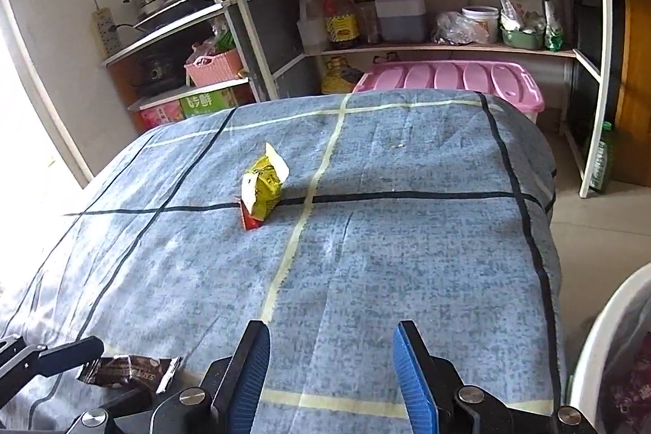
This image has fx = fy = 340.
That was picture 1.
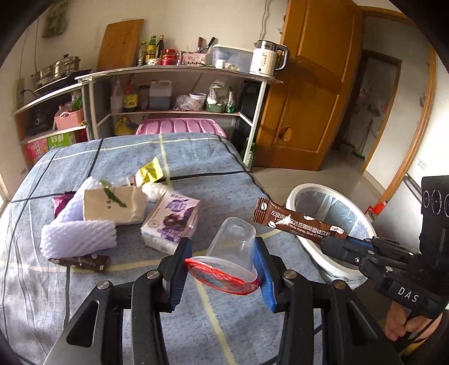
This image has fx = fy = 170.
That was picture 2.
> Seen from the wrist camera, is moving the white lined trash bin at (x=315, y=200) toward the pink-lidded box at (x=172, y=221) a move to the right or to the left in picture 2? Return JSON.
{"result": "left"}
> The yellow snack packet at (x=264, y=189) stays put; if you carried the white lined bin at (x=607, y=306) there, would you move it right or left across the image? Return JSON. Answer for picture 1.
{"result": "left"}
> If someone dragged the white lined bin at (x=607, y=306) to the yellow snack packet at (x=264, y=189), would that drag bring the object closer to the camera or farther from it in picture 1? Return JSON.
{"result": "farther"}
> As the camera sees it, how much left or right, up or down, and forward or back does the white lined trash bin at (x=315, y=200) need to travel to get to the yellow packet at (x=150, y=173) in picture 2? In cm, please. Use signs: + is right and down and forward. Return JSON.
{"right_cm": -34.7, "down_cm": -4.9, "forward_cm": -11.6}
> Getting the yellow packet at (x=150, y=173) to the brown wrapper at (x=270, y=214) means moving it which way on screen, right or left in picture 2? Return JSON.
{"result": "right"}
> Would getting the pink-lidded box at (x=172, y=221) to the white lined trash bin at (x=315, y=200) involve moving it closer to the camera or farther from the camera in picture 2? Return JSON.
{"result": "farther"}
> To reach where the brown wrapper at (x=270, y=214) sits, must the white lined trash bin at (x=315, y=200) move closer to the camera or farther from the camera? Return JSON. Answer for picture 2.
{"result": "closer"}
